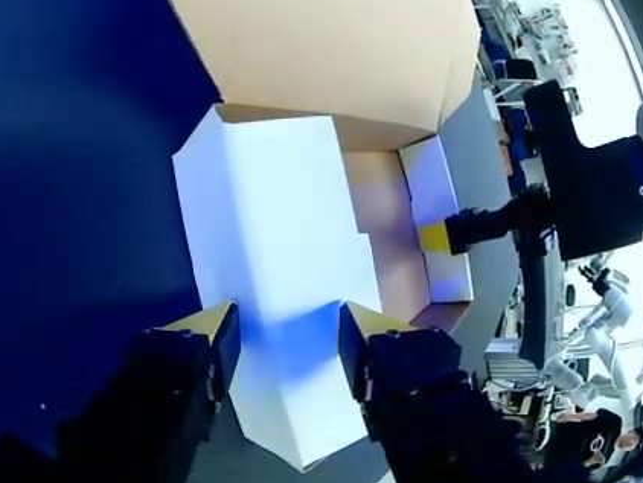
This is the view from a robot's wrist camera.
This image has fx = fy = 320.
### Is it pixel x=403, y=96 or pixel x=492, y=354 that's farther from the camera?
pixel x=492, y=354

